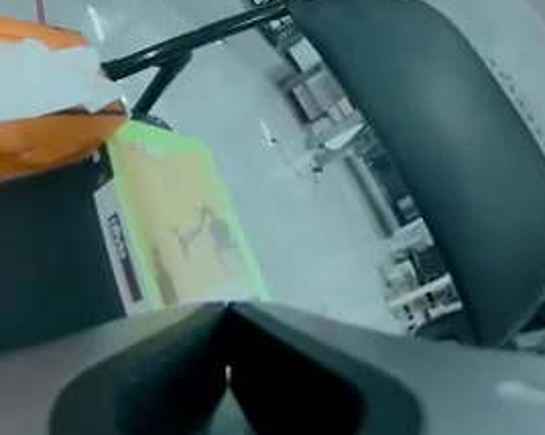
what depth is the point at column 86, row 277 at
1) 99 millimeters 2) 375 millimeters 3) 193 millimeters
3
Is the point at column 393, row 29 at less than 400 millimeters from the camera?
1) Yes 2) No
1
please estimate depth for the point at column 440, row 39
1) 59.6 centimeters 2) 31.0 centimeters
2
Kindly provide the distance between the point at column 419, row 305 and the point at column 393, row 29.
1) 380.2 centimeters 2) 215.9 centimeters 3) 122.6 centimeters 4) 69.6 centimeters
1
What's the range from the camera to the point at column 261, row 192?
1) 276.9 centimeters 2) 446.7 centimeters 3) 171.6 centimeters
3
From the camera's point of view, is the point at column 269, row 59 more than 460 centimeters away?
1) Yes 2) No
2
